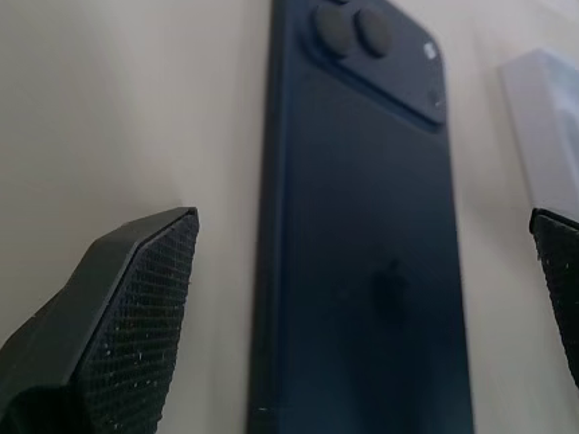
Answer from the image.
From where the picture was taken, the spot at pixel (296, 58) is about 136 mm away.
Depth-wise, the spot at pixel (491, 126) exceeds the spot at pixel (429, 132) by 53 mm.
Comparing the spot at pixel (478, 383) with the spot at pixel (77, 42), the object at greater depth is the spot at pixel (478, 383).
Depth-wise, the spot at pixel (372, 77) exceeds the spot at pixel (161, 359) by 72 mm.
